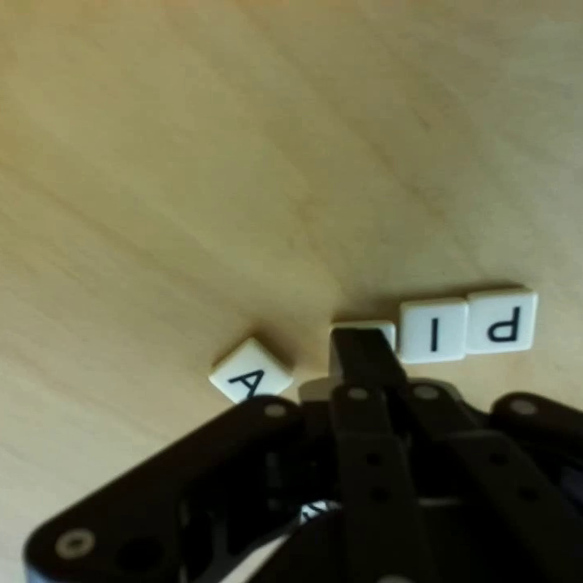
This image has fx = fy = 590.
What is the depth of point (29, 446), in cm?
19.4
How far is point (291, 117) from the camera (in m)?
0.147
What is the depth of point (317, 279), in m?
0.166
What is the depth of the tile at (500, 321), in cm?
17.0
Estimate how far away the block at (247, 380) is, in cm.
18.4
